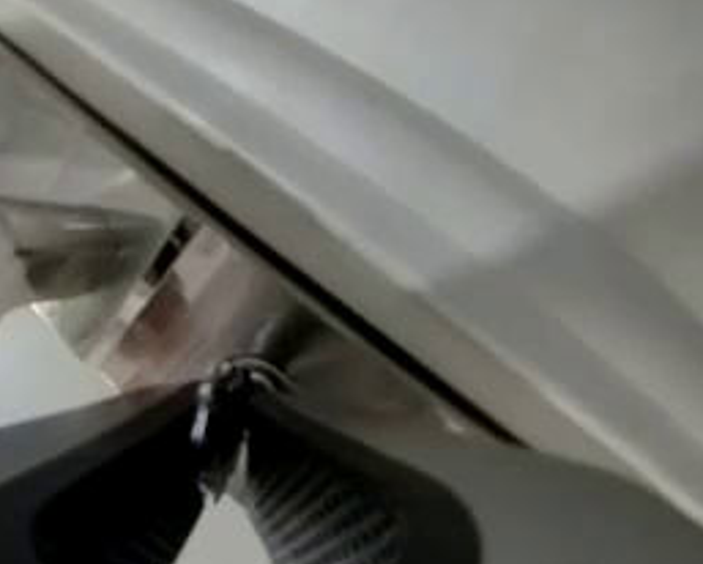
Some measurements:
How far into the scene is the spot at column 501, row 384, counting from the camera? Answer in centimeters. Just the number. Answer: 11.8
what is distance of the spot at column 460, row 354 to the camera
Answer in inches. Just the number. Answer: 4.6
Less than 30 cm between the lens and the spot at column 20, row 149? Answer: yes
